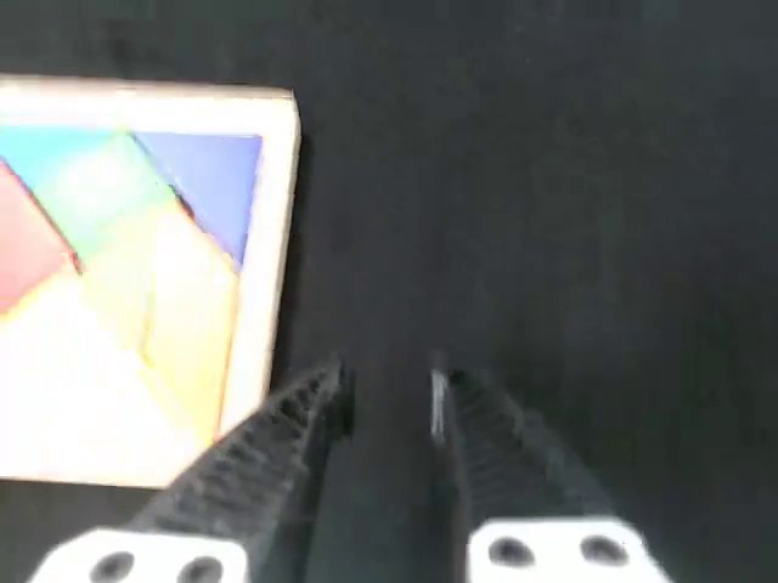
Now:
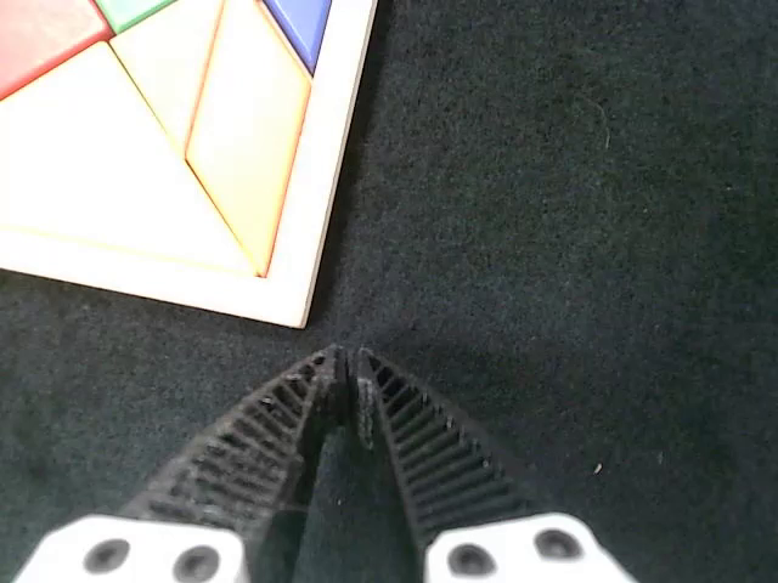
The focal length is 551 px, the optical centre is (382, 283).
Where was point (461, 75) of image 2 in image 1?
[365, 240]
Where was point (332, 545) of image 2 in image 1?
out of view
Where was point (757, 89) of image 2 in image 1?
[607, 225]
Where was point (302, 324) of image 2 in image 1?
hidden
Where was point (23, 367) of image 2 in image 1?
out of view
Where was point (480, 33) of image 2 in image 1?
[377, 206]
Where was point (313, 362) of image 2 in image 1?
on the gripper
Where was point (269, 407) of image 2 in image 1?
on the gripper
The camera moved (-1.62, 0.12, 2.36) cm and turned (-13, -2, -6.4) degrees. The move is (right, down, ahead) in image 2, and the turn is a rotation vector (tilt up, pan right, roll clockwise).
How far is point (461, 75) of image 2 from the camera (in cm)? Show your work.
Same point in image 1: (365, 240)
Lens distortion: small
Without the rotation = (365, 240) rotated by (13, 2, 6.4) degrees = (396, 109)
Disparity in x = 396 − 461 = -65 px
Pixels from centre = 396 − 382 = 14 px
Depth = (focal length × move right − pixels from centre × move ahead) ÷ disparity = (551 × (-1.62) − 14 × 2.36) ÷ (-65) = (-892.62 − 33.04) ÷ (-65) = -925.66 ÷ (-65) = 14.2 cm
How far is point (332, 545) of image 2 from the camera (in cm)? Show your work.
Same point in image 1: out of view, so can't triangulate
Depth by eye ≈ 13.4 cm
